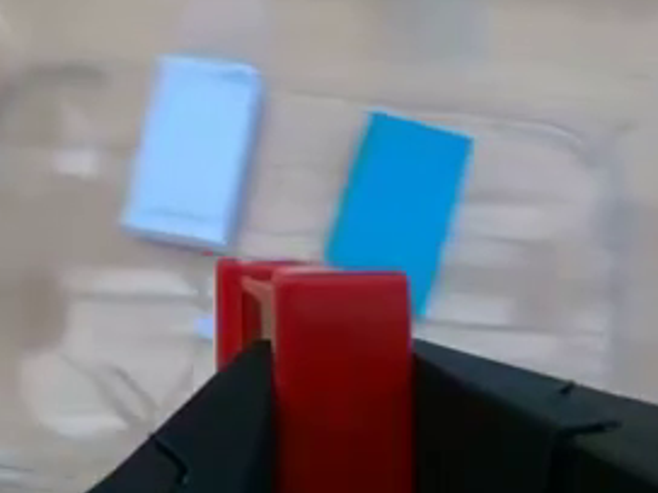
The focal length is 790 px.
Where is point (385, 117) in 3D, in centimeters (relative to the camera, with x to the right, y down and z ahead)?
(1.8, -4.3, 26.0)

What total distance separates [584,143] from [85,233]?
0.580 feet

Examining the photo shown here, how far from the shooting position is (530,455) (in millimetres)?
67

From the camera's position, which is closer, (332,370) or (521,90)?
(332,370)

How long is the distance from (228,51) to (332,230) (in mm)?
84

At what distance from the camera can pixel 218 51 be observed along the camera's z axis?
0.286 metres

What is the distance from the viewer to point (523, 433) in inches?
2.70

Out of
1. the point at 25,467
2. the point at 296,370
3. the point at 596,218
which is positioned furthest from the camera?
the point at 596,218

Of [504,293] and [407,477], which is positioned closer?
[407,477]

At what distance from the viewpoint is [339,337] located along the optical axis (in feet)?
0.296

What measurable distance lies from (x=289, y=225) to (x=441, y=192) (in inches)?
2.09

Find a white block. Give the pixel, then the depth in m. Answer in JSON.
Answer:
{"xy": [194, 148], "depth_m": 0.255}

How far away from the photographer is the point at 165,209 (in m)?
0.250

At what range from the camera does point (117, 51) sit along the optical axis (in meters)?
0.284

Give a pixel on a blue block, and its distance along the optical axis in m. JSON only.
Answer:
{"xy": [397, 209], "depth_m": 0.252}

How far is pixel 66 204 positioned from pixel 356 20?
125 millimetres

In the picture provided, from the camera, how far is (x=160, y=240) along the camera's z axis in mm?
260

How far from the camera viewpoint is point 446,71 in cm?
28.6

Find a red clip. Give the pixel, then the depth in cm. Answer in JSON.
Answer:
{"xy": [342, 399], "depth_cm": 8.9}

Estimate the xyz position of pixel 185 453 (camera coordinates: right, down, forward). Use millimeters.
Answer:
(-13, 19, 70)
